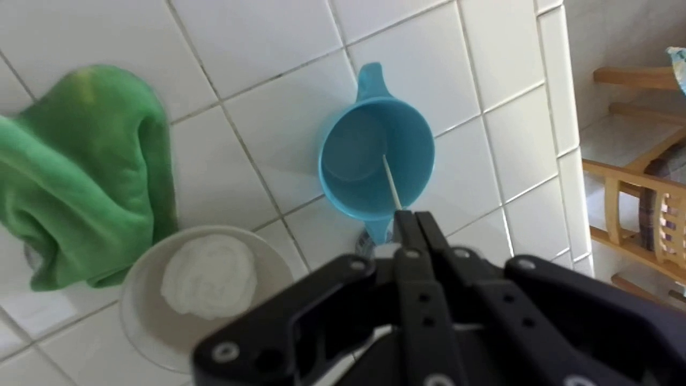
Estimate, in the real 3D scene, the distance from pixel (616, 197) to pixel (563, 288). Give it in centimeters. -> about 152.2 cm
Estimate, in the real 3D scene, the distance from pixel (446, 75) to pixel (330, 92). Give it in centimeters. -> about 11.2 cm
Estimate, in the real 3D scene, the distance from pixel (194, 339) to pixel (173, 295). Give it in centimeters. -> about 4.1 cm
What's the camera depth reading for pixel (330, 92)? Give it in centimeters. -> about 33.6 cm
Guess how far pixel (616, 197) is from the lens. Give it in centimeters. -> about 135.4 cm
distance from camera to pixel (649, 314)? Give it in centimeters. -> about 9.7 cm
